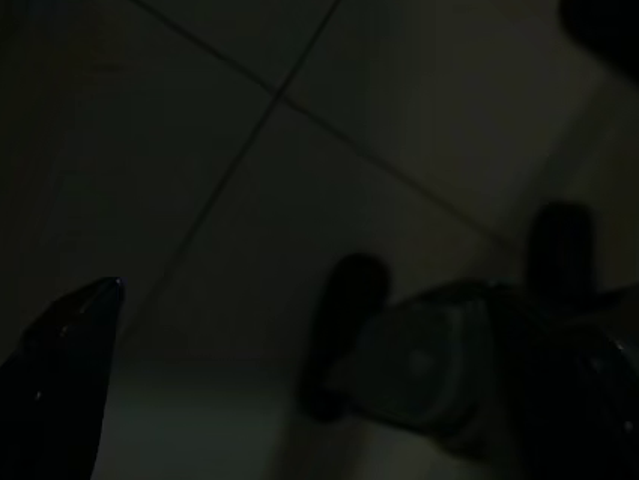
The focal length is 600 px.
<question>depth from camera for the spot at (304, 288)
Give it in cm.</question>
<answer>66.4 cm</answer>
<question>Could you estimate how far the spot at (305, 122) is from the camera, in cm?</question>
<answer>63.6 cm</answer>
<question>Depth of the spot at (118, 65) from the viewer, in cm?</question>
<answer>58.5 cm</answer>
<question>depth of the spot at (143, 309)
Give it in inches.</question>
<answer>24.4 in</answer>
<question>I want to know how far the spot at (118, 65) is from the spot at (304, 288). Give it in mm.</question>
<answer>303 mm</answer>
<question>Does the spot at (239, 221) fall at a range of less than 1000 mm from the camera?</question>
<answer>Yes</answer>
